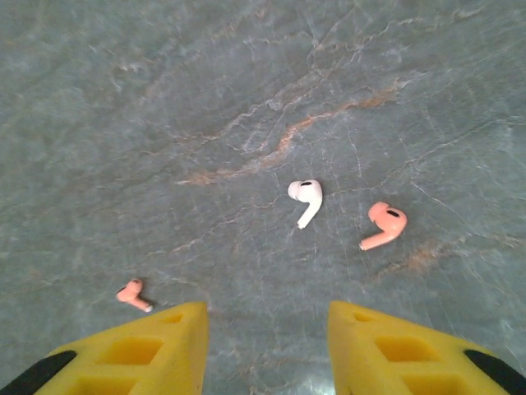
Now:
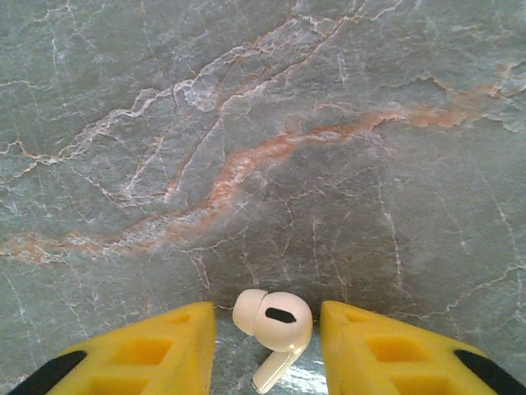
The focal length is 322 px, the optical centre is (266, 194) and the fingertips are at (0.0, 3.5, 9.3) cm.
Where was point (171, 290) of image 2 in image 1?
[262, 189]
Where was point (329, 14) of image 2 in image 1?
[325, 67]
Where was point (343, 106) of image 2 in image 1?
[332, 102]
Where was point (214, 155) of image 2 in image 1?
[281, 128]
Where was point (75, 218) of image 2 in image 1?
[221, 162]
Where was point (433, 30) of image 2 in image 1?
[365, 69]
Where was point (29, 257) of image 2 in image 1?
[200, 182]
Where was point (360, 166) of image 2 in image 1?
[340, 125]
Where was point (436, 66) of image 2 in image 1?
[367, 82]
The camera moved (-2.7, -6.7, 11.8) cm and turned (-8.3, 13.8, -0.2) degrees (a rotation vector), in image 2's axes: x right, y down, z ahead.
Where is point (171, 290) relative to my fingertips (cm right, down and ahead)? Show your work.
Same point in image 1: (262, 189)
Lens distortion: small
Without the rotation = (262, 189) rotated by (8.3, -13.8, 0.2) degrees = (182, 141)
Parallax in y = 141 - 290 = -149 px
Pixels from centre = 141 - 194 = -53 px
Depth = (focal length * move down - pixels from centre * move ahead) / parallax = (322 * (-6.7) - (-53) * 11.8) / (-149) = (-2157.4 - (-625.4)) / (-149) = -1532 / (-149) = 10.3 cm
Right of the camera = (x - centre x) * depth / focal length = (171 - 266) * 10.3 / 322 = -3.0 cm
Down from the camera = (y - centre y) * depth / focal length = (290 - 194) * 10.3 / 322 = 3.1 cm
From the fingertips = (right, down, depth) - fingertips = (-3.0, 3.1, 10.3) - (0.0, 3.5, 9.3) = (-3.0, -0.4, 1.0) cm
Between the fingers? maybe
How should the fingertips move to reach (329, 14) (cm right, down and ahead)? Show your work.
Same point in image 1: (325, 67)
Lens distortion: small
Without the rotation = (325, 67) rotated by (8.3, -13.8, 0.2) degrees = (249, 12)
Parallax in x = 249 - 329 = -80 px
Pixels from centre = 249 - 266 = -17 px
Depth = (focal length * move right - pixels from centre * move ahead) / parallax = (322 * (-2.7) - (-17) * 11.8) / (-80) = (-869.4 - (-200.6)) / (-80) = -668.8 / (-80) = 8.4 cm
Right of the camera = (x - centre x) * depth / focal length = (329 - 266) * 8.4 / 322 = 1.6 cm
Down from the camera = (y - centre y) * depth / focal length = (14 - 194) * 8.4 / 322 = -4.7 cm
From the fingertips = (right, down, depth) - fingertips = (1.6, -4.7, 8.4) - (0.0, 3.5, 9.3) = (1.6, -8.2, -0.9) cm
Between the fingers? no
